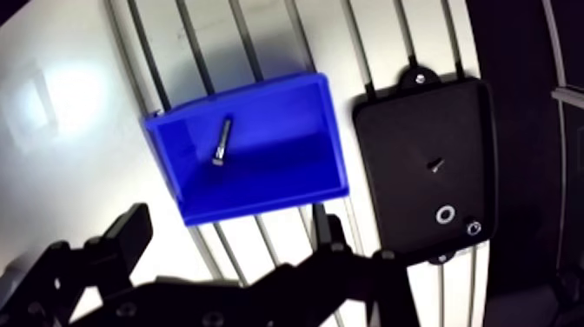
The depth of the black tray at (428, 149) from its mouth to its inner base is 1.3 cm.
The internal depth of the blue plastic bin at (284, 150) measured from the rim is 6.7 cm.
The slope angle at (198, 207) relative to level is 84°.
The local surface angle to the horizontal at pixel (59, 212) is 0°.
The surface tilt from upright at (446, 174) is 89°.
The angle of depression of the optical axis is 69°.
